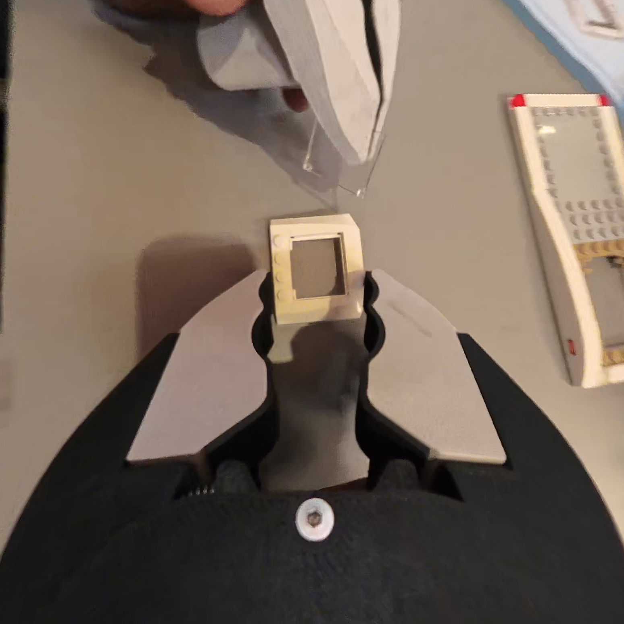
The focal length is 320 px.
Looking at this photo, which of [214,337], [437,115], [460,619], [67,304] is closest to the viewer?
[460,619]

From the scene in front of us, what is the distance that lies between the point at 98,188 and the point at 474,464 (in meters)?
0.170

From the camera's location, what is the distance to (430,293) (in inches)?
6.23

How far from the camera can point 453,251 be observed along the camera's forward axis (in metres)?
0.162

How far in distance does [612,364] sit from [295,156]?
0.620ft

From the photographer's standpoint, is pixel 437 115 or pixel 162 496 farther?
pixel 437 115

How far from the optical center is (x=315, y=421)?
14.4 cm

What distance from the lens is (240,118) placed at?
6.11 inches

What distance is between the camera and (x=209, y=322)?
9.8 centimetres

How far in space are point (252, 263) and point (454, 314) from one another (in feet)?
0.331

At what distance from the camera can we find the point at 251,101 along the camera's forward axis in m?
0.157

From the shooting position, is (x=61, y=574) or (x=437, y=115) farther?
(x=437, y=115)

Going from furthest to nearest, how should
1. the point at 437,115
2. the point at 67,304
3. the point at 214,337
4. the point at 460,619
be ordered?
the point at 437,115, the point at 67,304, the point at 214,337, the point at 460,619

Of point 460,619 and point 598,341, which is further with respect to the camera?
point 598,341

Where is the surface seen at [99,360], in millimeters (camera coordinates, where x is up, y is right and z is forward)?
(-19, -85, 135)

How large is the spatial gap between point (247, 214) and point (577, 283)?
0.165 m

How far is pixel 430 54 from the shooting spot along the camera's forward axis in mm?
175

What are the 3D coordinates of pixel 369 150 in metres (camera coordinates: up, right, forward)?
(0.060, 0.021, 0.115)

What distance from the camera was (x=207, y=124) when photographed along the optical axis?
0.153m

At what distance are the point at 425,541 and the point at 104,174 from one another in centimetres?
17.2

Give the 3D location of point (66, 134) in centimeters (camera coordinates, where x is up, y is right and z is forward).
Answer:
(7.9, -10.9, 14.3)

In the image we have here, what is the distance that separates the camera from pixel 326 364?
0.147 meters
